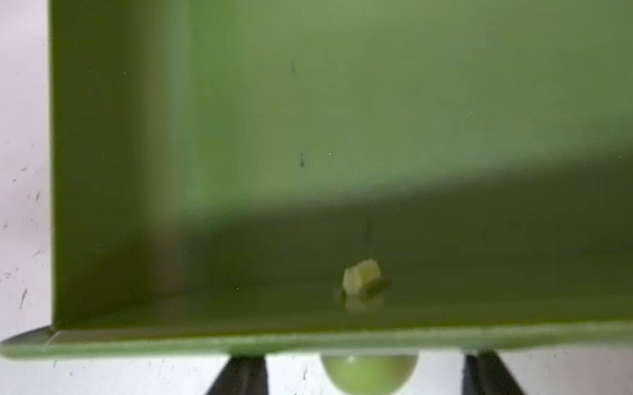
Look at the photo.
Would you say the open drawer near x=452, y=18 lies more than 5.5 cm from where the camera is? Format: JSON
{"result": true}
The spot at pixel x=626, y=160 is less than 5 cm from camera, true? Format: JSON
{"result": false}
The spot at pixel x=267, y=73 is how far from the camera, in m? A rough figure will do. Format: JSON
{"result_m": 0.15}
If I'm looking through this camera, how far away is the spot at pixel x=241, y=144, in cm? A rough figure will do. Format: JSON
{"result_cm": 16}
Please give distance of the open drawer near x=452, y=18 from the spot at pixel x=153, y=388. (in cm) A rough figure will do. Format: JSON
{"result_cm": 22}
